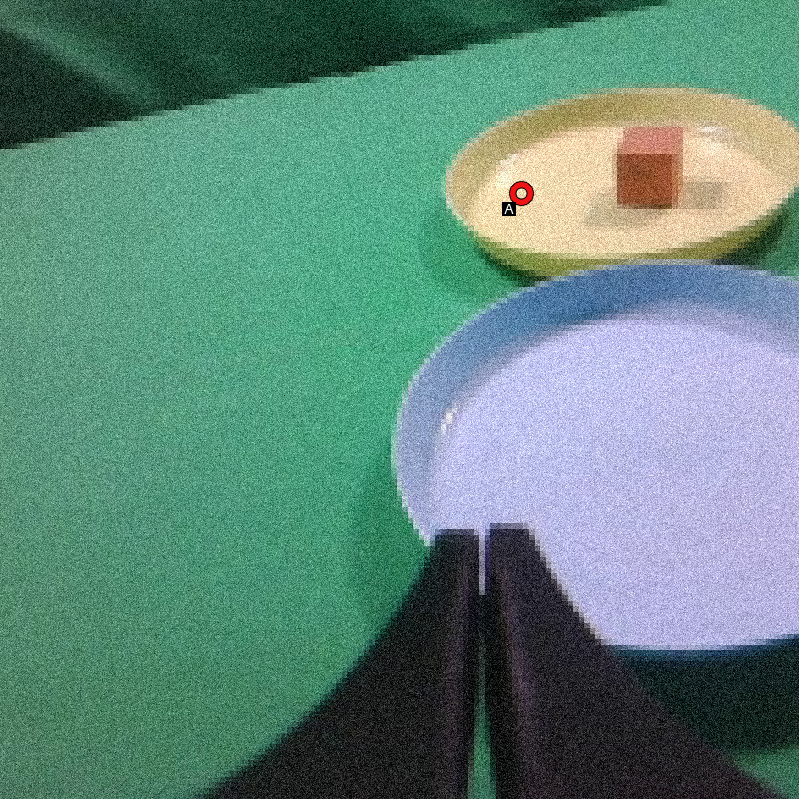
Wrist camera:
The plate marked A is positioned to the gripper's right.
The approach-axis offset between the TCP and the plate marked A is 397 mm.
